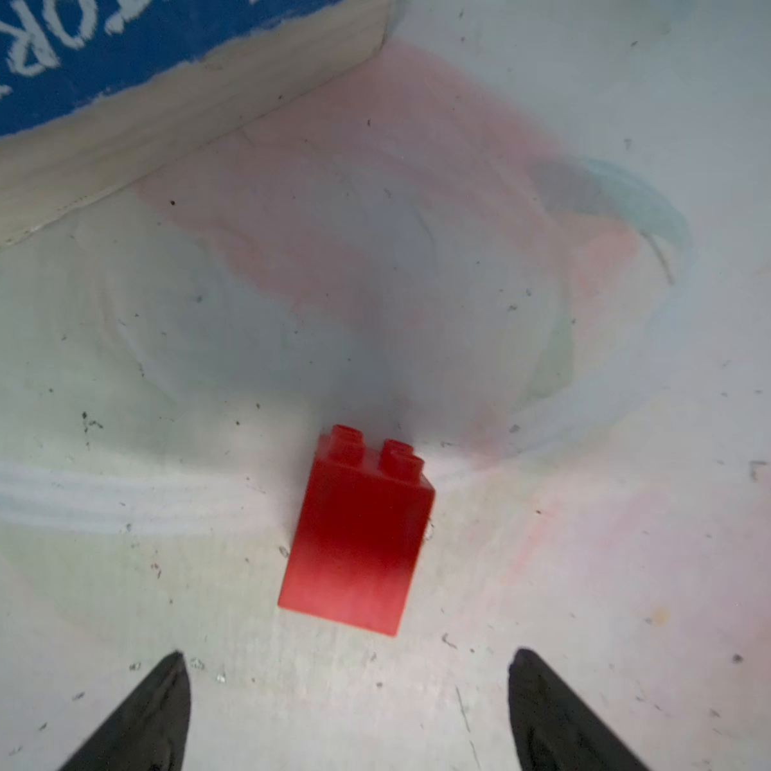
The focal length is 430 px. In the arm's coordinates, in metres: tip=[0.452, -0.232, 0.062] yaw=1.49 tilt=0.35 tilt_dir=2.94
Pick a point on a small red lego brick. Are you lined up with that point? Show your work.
Small red lego brick: at (356, 540)
Spot straight below the gripper: (345, 611)
Error right in the image ≈ 0.003 m
Error up in the image ≈ 0.017 m
Image right, in the arm's axes = (cos(yaw), sin(yaw)) = (cos(1.49), sin(1.49)) = (0.081, 0.997)
Image up, in the arm's axes = (-sin(yaw), cos(yaw)) = (-0.997, 0.081)
Move = error right × image right + error up × image up = 0.003 × (0.081, 0.997) + 0.017 × (-0.997, 0.081) = (-0.017, 0.004) m
Goal = tip + move = (0.452, -0.232) + (-0.017, 0.004) = (0.435, -0.228) m
Distance to move = √((-0.017)² + 0.004²) = 0.017 m
Lined up (within 0.02 m)? 0.017 < 0.02, so yes
